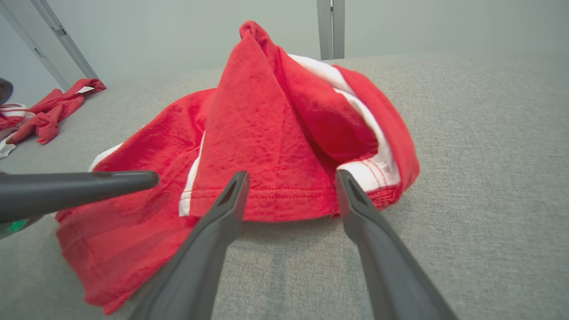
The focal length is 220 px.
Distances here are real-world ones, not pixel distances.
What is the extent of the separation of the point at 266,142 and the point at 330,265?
0.086 m

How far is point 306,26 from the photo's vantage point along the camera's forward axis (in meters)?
0.614

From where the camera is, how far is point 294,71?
0.139 meters

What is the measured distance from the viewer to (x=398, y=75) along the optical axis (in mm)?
282

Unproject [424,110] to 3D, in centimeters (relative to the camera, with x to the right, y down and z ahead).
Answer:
(14.2, -5.0, 21.9)

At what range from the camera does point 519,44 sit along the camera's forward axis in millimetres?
504

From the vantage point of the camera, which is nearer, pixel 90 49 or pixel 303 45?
pixel 303 45

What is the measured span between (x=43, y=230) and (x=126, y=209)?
0.113 meters

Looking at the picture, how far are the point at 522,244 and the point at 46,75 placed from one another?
128.6 cm

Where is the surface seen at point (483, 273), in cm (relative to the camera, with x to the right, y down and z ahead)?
(11.2, 6.4, 11.8)

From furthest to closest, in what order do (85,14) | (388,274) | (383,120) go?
(85,14)
(383,120)
(388,274)

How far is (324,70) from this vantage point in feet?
0.439

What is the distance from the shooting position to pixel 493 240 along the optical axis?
0.127 meters

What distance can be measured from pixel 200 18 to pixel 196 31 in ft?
0.156

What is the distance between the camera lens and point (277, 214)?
132mm

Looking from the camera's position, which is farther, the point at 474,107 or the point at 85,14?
the point at 85,14

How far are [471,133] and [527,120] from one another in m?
0.058

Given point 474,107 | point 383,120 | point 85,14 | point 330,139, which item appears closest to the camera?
point 383,120

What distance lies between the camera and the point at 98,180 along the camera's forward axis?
0.137 metres

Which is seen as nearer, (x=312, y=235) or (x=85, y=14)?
(x=312, y=235)

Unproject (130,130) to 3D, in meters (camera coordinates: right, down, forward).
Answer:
(-0.214, -0.040, 0.298)

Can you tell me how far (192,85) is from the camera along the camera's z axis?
1.280ft

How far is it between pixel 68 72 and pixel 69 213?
1.023 m
